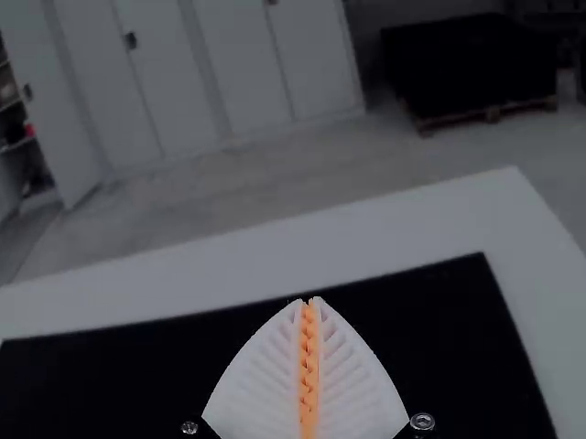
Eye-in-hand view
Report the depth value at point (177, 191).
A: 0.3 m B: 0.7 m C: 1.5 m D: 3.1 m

D

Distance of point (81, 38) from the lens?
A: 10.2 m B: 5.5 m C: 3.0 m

C

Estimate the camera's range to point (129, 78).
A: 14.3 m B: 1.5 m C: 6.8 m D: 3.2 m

D

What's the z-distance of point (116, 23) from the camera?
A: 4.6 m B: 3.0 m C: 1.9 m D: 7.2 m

B

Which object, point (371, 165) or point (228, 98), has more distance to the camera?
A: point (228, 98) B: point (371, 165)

A

